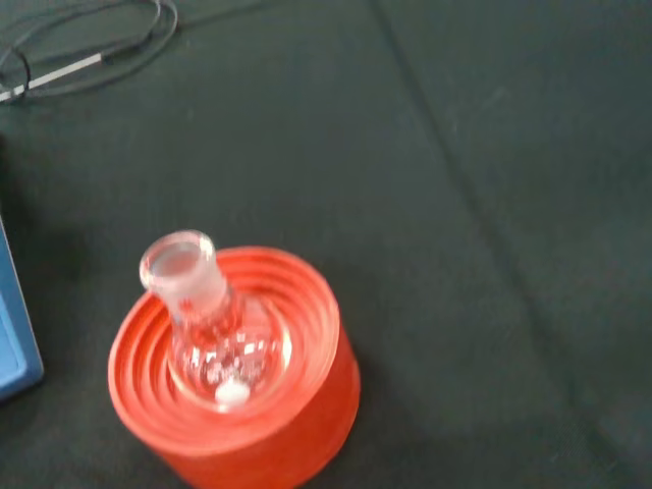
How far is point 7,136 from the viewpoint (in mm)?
465

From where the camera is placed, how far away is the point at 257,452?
222mm

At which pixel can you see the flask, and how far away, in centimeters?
(209, 331), 22.9 centimeters

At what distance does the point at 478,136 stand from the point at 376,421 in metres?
0.187

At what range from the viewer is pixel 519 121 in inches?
14.55

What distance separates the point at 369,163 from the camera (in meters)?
0.370

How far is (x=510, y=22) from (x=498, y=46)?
0.094 feet

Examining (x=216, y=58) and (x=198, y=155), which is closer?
(x=198, y=155)

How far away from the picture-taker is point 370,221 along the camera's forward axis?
0.339 metres

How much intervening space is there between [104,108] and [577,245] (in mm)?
344

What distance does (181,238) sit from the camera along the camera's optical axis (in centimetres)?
21.7

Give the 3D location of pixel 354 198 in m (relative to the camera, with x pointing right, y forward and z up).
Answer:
(0.014, 0.354, 0.027)

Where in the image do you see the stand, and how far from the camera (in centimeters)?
[245,408], 23.3 centimeters

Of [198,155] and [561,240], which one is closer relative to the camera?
[561,240]

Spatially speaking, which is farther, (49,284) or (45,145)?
(45,145)

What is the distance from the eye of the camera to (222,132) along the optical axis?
1.372 feet

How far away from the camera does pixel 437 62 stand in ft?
1.390

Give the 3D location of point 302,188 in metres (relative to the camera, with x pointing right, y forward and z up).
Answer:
(-0.016, 0.367, 0.033)

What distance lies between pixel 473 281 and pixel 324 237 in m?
0.084
